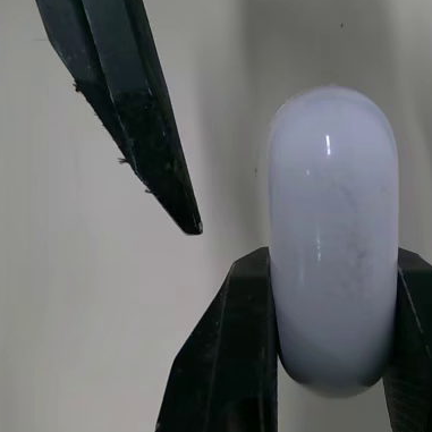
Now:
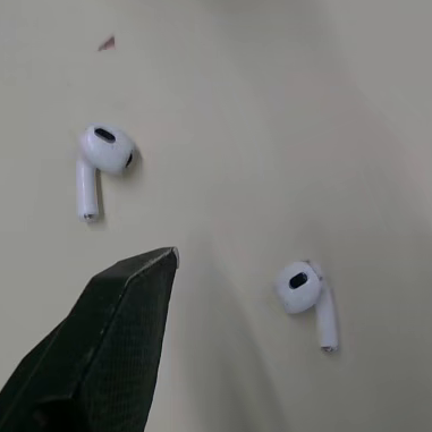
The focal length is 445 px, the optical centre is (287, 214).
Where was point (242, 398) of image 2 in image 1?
out of view
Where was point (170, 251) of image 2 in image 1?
on the gripper
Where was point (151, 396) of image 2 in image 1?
on the gripper
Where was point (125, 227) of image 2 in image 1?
out of view
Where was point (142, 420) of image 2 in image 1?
on the gripper
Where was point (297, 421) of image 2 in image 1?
out of view
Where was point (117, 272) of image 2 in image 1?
on the gripper
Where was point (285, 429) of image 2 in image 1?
out of view
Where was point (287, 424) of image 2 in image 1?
out of view
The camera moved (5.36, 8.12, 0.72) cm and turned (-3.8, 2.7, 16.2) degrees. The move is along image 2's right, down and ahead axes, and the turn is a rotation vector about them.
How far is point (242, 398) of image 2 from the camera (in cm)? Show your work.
Same point in image 1: out of view, so can't triangulate
Depth by eye ≈ 14.3 cm
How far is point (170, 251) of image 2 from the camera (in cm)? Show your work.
Same point in image 1: it moves with the camera, so can't triangulate
Depth by eye ≈ 10.1 cm
